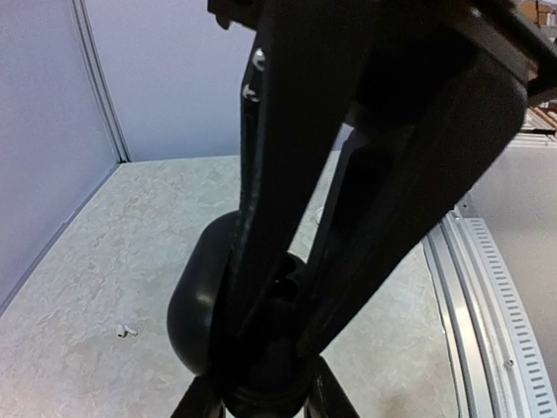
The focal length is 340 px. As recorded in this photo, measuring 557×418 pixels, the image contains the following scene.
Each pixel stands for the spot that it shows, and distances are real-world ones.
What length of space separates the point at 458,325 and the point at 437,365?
0.220ft

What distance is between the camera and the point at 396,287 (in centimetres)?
44.1

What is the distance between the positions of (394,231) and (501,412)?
379 millimetres

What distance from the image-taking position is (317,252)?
8.9cm

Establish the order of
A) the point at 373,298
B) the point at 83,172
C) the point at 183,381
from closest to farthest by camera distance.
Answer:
the point at 183,381 < the point at 373,298 < the point at 83,172

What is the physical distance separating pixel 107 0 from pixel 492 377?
3.407 feet

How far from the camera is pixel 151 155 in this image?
907 millimetres

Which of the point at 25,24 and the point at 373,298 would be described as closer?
the point at 373,298

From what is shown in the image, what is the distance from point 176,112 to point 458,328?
30.65 inches

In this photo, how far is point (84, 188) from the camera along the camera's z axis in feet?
2.486

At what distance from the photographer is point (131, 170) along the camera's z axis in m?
0.810

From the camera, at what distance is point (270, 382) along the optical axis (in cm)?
7.4

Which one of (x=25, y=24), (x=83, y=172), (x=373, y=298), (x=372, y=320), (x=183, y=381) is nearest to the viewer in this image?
(x=183, y=381)

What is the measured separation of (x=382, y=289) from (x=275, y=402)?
1.322 feet

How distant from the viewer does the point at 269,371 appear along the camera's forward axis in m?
0.076

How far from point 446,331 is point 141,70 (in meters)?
0.849

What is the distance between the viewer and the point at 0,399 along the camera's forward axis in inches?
12.33

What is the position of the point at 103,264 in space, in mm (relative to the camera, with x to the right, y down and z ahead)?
(-307, 101, 535)

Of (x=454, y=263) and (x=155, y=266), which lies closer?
(x=454, y=263)

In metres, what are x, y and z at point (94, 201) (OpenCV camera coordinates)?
(-0.432, -0.015, 0.714)

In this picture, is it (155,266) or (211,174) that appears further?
(211,174)

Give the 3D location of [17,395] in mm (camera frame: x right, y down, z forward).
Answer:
(-361, 268, 323)

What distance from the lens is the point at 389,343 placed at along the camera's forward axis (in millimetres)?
375
